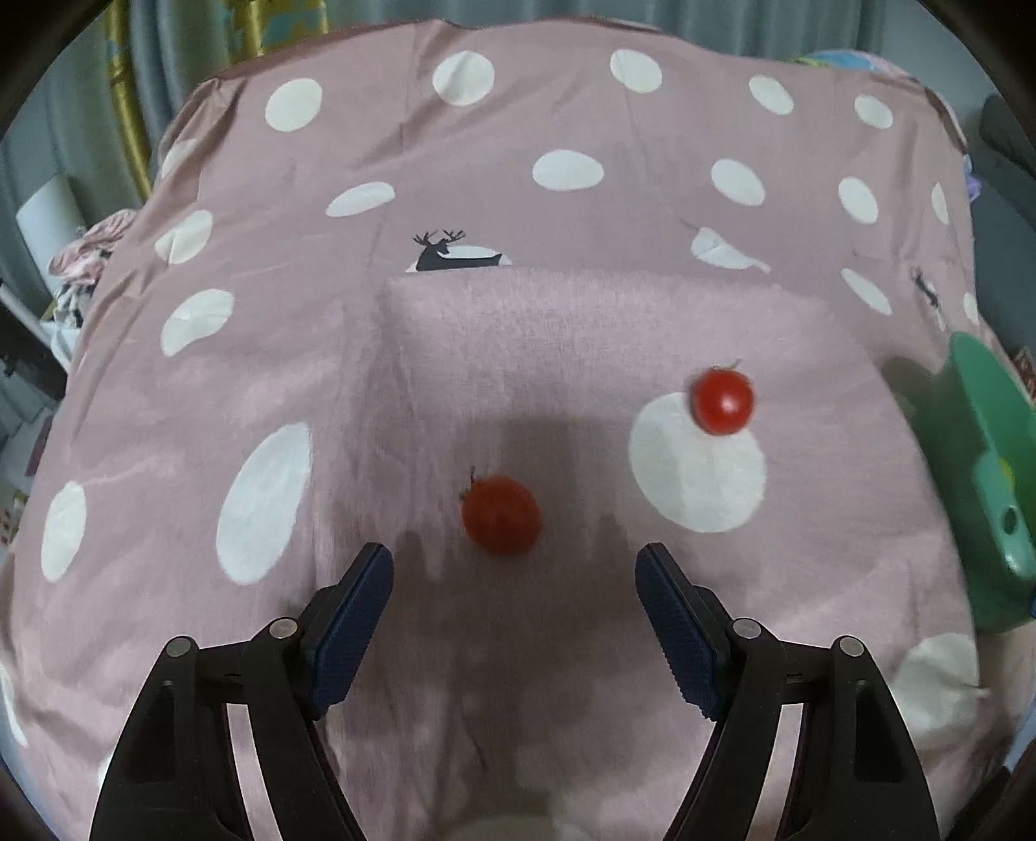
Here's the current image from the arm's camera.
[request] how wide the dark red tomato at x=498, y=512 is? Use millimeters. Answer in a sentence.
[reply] I'd put it at 26 millimetres.
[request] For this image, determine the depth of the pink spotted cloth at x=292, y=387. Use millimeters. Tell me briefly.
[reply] 167 millimetres, roughly.
